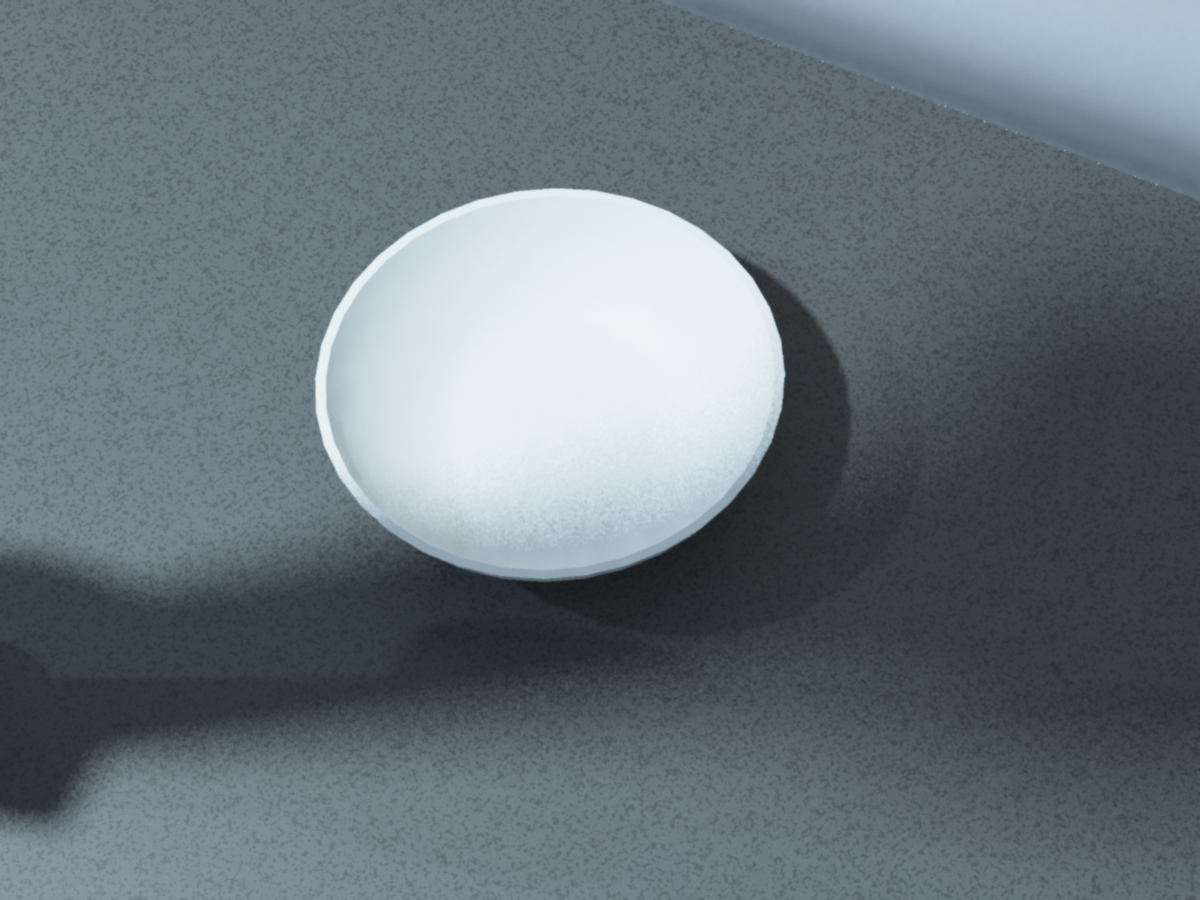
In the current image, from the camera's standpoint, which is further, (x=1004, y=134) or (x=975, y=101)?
(x=1004, y=134)

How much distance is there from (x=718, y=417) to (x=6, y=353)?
236mm

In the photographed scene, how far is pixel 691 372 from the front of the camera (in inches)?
41.26

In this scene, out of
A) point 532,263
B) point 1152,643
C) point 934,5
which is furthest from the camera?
point 532,263

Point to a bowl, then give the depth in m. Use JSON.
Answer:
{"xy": [549, 384], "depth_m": 1.054}

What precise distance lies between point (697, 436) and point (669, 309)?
4.6 cm

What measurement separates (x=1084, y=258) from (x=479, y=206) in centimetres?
19.9

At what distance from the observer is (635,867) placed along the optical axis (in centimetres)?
96.5

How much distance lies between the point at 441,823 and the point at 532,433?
137 mm

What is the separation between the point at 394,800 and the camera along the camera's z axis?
0.98 metres

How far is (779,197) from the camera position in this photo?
3.593ft

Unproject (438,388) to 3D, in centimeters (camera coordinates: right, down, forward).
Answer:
(-5.2, -2.0, 105.3)

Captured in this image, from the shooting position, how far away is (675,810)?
97.4 centimetres

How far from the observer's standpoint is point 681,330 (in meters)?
1.05

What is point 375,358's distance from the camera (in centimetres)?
104.3

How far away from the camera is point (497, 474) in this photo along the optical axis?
1036mm

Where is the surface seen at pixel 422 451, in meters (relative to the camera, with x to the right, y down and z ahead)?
(-0.056, 0.000, 1.040)

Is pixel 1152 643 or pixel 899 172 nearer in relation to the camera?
pixel 1152 643
